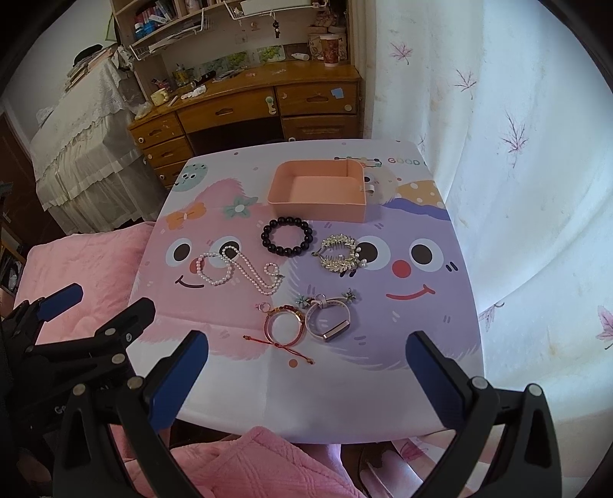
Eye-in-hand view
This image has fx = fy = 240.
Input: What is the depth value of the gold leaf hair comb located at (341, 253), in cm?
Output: Depth: 39.3 cm.
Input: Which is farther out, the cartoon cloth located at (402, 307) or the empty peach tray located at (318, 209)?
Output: That's the empty peach tray.
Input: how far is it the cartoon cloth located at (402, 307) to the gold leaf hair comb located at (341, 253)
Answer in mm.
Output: My estimate is 135 mm.
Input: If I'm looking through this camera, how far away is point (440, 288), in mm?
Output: It's roughly 344 mm from the lens.
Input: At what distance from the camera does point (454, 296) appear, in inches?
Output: I'd estimate 13.2 in.
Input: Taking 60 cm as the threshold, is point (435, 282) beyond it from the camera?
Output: no
